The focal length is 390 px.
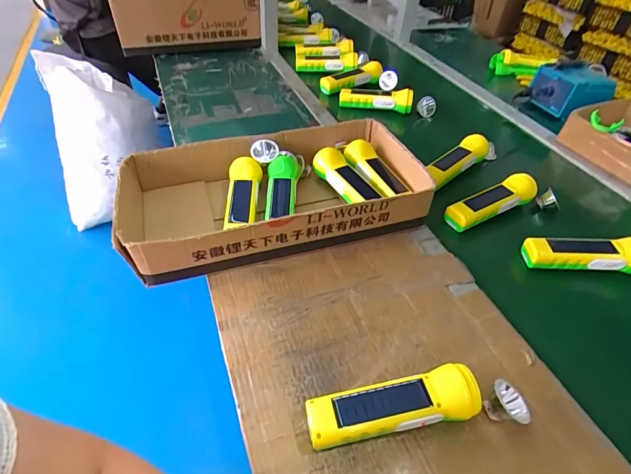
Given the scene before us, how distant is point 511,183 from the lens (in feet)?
2.16

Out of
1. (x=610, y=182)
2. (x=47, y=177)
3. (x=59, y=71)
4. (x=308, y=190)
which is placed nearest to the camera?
(x=308, y=190)

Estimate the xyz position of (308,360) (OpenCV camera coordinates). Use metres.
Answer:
(-0.007, 0.138, 0.439)

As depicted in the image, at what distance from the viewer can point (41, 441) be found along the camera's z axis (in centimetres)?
26.2

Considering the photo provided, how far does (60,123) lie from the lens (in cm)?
148.6

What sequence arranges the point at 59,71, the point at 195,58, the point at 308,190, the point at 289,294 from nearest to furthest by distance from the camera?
the point at 289,294, the point at 308,190, the point at 195,58, the point at 59,71

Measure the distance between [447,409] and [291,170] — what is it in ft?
1.29

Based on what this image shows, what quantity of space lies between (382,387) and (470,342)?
14.5 centimetres

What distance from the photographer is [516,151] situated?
3.378ft

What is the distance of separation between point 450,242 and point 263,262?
1.072 ft

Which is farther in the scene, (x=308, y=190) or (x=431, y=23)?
(x=431, y=23)

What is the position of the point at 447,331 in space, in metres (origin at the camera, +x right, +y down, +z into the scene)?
(0.159, 0.114, 0.471)

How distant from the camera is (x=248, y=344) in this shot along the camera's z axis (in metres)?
0.45

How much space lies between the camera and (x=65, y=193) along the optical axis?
1510mm

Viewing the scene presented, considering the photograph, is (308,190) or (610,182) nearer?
(308,190)

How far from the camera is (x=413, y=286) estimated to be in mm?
518

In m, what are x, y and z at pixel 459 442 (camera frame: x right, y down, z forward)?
(0.141, 0.200, 0.381)

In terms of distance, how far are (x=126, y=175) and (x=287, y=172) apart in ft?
0.78

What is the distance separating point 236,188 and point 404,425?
1.321ft

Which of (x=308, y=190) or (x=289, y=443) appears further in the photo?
(x=308, y=190)

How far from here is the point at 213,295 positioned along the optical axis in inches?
19.69

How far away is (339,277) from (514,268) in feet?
0.90

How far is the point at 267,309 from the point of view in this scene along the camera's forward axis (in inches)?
18.97
